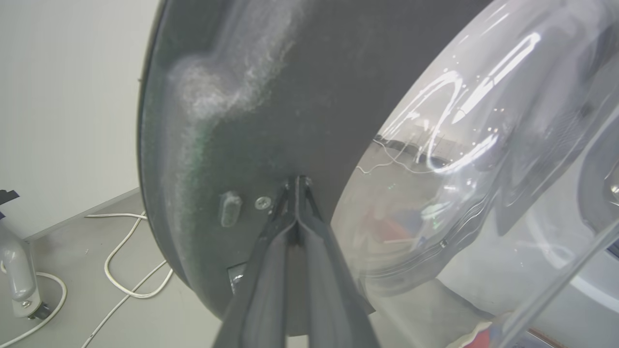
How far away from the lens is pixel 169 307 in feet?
1.831

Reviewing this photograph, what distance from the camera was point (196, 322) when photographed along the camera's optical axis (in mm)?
536

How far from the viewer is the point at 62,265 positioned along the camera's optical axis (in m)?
0.634

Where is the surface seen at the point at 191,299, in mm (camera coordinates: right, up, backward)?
(-286, -323, -578)

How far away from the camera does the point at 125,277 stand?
2.018 ft

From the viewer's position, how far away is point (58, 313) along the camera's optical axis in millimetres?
535

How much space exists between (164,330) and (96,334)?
0.506ft

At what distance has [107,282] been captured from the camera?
60.4 cm

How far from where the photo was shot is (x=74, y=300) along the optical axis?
56.2 cm

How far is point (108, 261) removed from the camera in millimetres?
649

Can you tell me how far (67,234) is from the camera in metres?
0.719

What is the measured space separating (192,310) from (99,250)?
37.5 centimetres

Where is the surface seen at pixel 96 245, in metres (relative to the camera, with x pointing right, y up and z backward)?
(-0.636, -0.232, -0.692)

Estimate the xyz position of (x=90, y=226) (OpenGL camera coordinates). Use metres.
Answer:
(-0.710, -0.188, -0.750)
